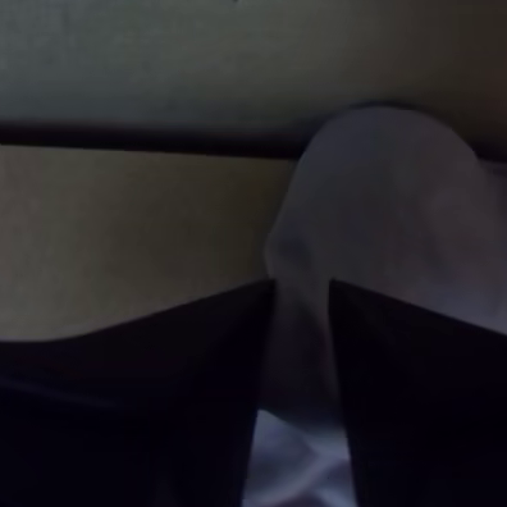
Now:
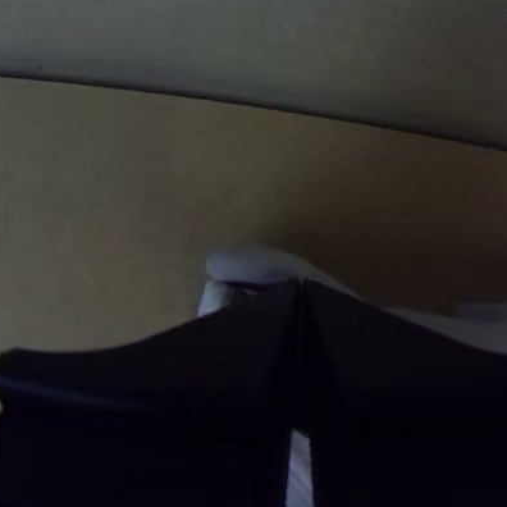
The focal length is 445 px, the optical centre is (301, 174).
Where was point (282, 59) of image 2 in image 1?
[224, 34]
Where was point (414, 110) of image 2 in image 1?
[506, 117]
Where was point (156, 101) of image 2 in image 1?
out of view
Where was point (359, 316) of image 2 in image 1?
on the gripper
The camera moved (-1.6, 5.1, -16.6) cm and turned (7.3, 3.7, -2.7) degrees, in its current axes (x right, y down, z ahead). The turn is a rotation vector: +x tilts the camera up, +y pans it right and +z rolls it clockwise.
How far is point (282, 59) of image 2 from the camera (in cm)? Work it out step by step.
Same point in image 1: (224, 34)
Lens distortion: too large to triangulate
Estimated depth ≈ 29.2 cm
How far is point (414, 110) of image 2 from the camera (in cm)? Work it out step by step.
Same point in image 1: (506, 117)
Lens distortion: too large to triangulate
Estimated depth ≈ 33.4 cm
